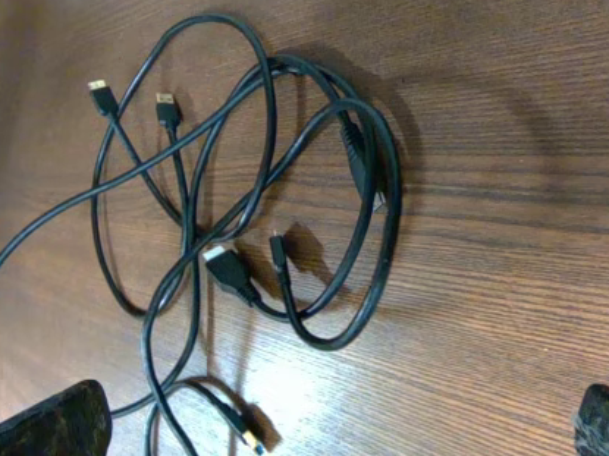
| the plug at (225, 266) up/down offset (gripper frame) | Down by 66 mm |
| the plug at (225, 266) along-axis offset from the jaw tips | 193 mm |
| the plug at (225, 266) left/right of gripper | Left |
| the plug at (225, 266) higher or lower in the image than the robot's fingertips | Higher |
